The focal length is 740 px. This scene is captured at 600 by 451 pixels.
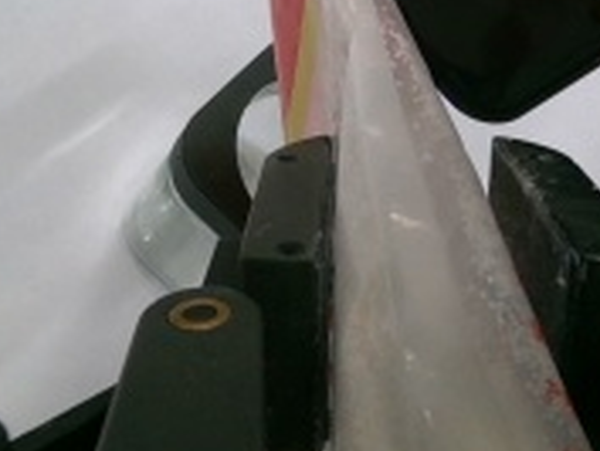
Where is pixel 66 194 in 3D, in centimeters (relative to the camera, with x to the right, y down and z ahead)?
(-8.5, -1.1, 27.5)

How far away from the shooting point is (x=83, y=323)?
10.44 inches

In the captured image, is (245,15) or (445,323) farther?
(245,15)

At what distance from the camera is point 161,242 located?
25.8 cm

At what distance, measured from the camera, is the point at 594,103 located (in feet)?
1.32

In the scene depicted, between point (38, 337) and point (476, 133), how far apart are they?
22.3cm

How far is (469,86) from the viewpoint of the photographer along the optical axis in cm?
23.2

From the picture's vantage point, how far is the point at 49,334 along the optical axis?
0.853 feet

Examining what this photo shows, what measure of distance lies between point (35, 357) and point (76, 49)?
0.391 feet

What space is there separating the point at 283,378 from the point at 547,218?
0.04 meters

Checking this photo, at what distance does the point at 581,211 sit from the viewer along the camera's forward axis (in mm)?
87

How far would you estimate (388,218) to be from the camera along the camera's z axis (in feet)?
0.28

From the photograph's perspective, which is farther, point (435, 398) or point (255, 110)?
point (255, 110)

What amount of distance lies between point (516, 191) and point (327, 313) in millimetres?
34

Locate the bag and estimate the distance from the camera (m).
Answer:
[418,344], 0.075 m

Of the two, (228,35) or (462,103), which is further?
(228,35)

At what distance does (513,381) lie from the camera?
72 millimetres

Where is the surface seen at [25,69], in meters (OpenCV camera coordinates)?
(-0.103, -0.059, 0.281)
